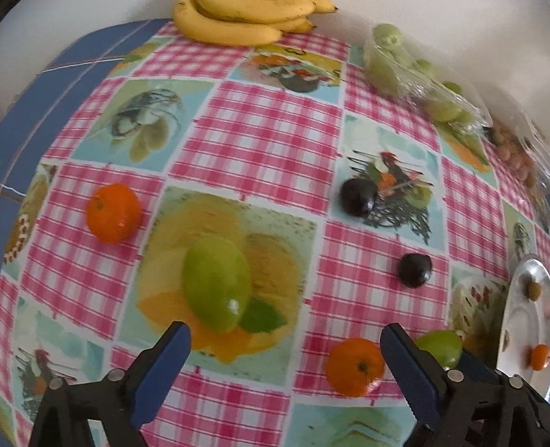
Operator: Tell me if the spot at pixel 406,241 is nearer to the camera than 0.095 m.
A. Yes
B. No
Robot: B. No
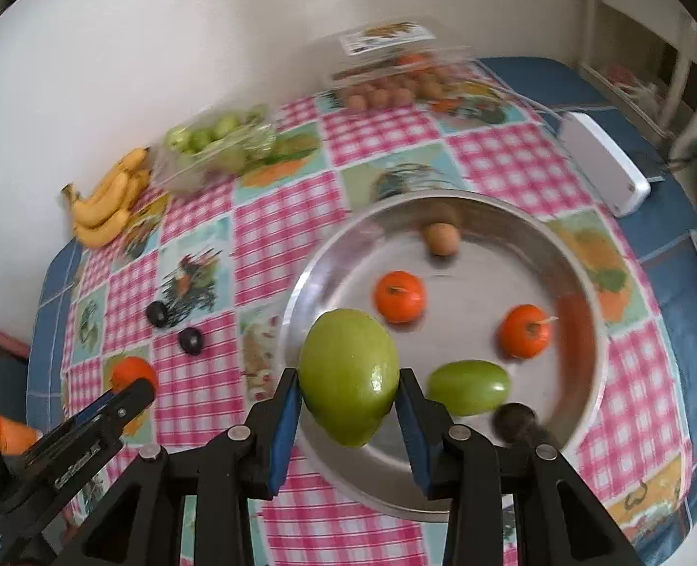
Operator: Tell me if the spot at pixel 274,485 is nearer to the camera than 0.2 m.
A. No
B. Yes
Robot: B. Yes
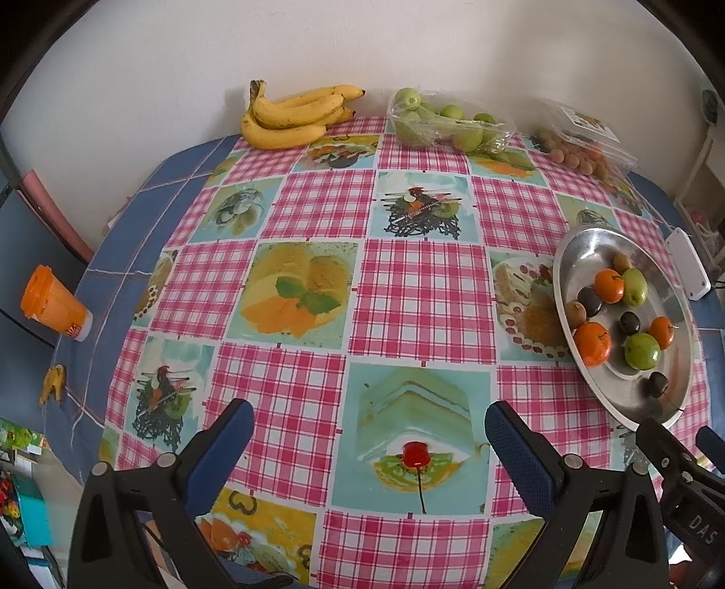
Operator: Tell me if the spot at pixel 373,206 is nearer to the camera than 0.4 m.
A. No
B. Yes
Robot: B. Yes
